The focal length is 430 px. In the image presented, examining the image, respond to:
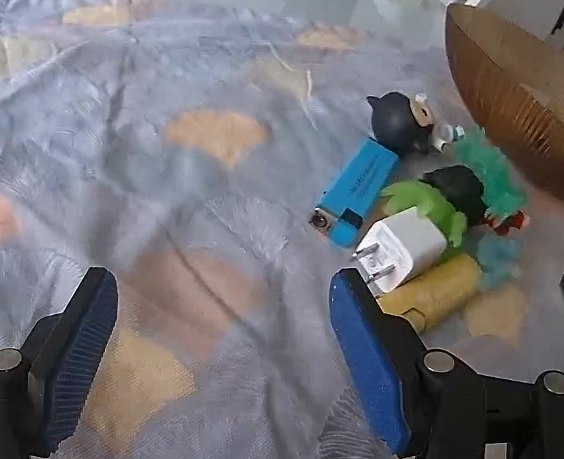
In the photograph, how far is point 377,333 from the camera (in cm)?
9.2

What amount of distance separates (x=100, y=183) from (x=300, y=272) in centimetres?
9.7

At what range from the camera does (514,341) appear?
0.656ft

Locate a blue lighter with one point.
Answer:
(353, 192)

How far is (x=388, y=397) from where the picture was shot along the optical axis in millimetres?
79

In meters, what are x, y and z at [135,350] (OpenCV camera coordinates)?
(-0.049, 0.043, 0.140)

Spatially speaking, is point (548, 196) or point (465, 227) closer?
point (465, 227)

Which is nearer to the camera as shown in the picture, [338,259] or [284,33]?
[338,259]

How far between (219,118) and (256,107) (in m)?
0.030

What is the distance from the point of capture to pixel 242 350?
0.155 meters

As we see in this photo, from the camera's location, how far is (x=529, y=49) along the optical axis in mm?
402

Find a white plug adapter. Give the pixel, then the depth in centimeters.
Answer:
(406,248), 17.9 centimeters

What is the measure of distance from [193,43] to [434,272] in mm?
219

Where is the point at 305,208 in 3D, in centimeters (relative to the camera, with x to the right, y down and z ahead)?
(1.1, -1.0, 21.3)

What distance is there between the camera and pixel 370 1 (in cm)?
49.9

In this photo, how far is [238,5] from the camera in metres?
0.352

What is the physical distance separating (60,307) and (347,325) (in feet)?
0.325

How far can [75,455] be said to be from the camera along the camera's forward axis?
11.0 centimetres

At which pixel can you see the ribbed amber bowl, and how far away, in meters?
(553, 132), 0.232 meters

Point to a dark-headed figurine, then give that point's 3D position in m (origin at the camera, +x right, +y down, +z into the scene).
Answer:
(402, 118), at (0.073, -0.063, 0.243)

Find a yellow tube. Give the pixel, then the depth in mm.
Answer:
[437, 290], 189 mm
